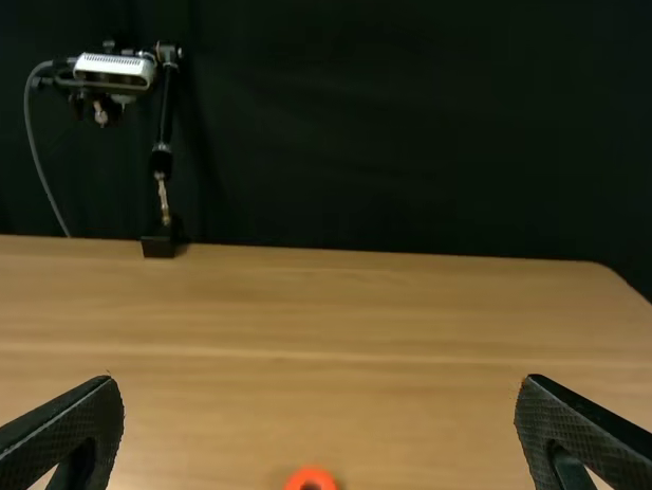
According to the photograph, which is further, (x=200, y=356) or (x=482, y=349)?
(x=482, y=349)

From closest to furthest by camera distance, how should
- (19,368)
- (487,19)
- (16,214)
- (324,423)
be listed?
(324,423) → (19,368) → (487,19) → (16,214)

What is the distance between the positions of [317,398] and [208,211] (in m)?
0.430

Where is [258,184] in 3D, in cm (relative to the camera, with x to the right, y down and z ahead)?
(-11.5, -10.2, 69.6)

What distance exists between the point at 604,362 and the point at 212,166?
618 mm

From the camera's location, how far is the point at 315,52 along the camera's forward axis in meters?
0.597

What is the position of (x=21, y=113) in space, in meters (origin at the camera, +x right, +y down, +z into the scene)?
(-0.491, -0.212, 0.643)

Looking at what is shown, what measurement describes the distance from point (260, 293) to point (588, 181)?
0.560m

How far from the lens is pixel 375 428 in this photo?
38.9 centimetres

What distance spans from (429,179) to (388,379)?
0.365 meters

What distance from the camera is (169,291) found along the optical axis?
0.543 meters

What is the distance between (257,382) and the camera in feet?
1.395

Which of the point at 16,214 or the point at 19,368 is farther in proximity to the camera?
the point at 16,214

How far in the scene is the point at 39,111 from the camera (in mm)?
636

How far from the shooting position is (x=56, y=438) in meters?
0.072

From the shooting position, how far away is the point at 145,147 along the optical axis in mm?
661

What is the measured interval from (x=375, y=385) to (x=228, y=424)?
0.154 m

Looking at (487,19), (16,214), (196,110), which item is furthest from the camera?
(16,214)

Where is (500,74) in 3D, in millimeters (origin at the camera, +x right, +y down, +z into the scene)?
(255, -250, 606)

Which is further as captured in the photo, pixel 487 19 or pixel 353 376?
pixel 487 19

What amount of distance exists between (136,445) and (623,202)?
79.0 cm

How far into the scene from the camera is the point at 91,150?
0.665 m

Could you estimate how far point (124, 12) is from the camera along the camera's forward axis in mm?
576
